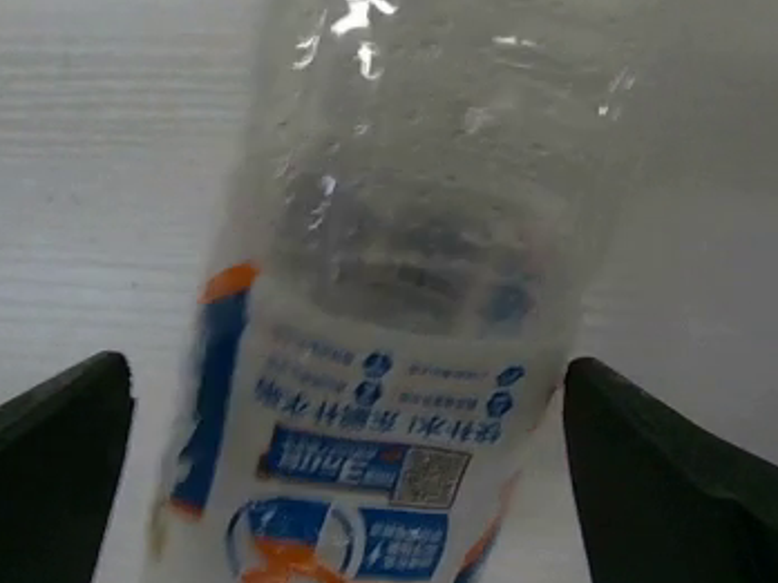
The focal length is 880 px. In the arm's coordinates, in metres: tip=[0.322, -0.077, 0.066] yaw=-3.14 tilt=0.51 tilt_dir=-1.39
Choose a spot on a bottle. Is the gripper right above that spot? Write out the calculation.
Bottle: pixel (403, 291)
Spot straight below the gripper: (343, 374)
Offset right in the image ≈ 0.011 m
Offset up in the image ≈ 0.020 m
Image right, in the arm's axes = (cos(yaw), sin(yaw)) = (cos(-3.14), sin(-3.14)) = (-1.000, -0.002)
Image up, in the arm's axes = (-sin(yaw), cos(yaw)) = (0.002, -1.000)
Move = offset right * image right + offset up * image up = 0.011 * (-1.000, -0.002) + 0.020 * (0.002, -1.000) = (-0.011, -0.020) m
Target = tip + move = (0.322, -0.077) + (-0.011, -0.020) = (0.311, -0.097) m
Length of the move = sqrt((-0.011)^2 + (-0.020)^2) = 0.023 m
Lined up (within 0.02 m)? 0.023 >= 0.02, so no
